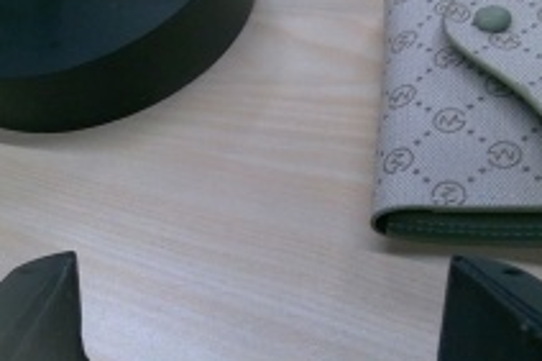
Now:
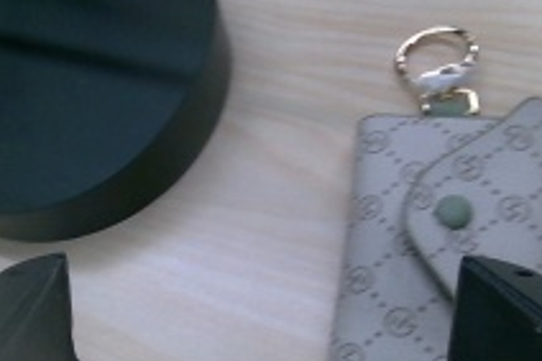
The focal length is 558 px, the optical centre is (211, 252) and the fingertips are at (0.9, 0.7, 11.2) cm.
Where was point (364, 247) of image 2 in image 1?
[403, 70]
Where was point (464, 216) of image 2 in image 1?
[503, 20]
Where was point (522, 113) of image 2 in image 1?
out of view
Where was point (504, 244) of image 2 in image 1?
out of view
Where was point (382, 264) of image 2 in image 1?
[424, 78]
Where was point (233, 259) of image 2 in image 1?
[267, 123]
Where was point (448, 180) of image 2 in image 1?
out of view
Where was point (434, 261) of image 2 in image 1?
[479, 55]
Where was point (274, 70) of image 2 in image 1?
out of view
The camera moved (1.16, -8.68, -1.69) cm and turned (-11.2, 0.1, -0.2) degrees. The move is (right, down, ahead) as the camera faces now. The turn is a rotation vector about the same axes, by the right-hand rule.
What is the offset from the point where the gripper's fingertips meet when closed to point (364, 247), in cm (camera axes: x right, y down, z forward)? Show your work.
Match in image 1: (403, 70)
Lens distortion: small
Without the rotation = (403, 70) rotated by (11.2, -0.1, 0.2) degrees = (420, -60)
Shift in y = -60 − 247 = -307 px
Pixels from centre = -60 − 252 = -312 px
Depth = (focal length × move down − pixels from centre × move ahead) ÷ shift = (558 × (-8.68) − (-312) × (-1.69)) ÷ (-307) = (-4843.44 − 527.28) ÷ (-307) = -5370.72 ÷ (-307) = 17.5 cm
Right of the camera = (x − centre x) × depth ÷ focal length = (364 − 211) × 17.5 ÷ 558 = 4.8 cm
Down from the camera = (y − centre y) × depth ÷ focal length = (247 − 252) × 17.5 ÷ 558 = -0.2 cm
From the fingertips = (right, down, depth) − fingertips = (4.8, -0.2, 17.5) − (0.9, 0.7, 11.2) = (3.9, -0.9, 6.3) cm
Between the fingers? no
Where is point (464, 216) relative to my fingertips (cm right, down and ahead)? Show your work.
Match in image 1: (503, 20)
Lens distortion: small
Without the rotation = (503, 20) rotated by (11.2, -0.1, 0.2) degrees = (535, -120)
Shift in y = -120 − 216 = -336 px
Pixels from centre = -120 − 252 = -372 px
Depth = (focal length × move down − pixels from centre × move ahead) ÷ shift = (558 × (-8.68) − (-372) × (-1.69)) ÷ (-336) = (-4843.44 − 628.68) ÷ (-336) = -5472.12 ÷ (-336) = 16.3 cm
Right of the camera = (x − centre x) × depth ÷ focal length = (464 − 211) × 16.3 ÷ 558 = 7.4 cm
Down from the camera = (y − centre y) × depth ÷ focal length = (216 − 252) × 16.3 ÷ 558 = -1.1 cm
From the fingertips = (right, down, depth) − fingertips = (7.4, -1.1, 16.3) − (0.9, 0.7, 11.2) = (6.5, -1.8, 5.1) cm
Between the fingers? no
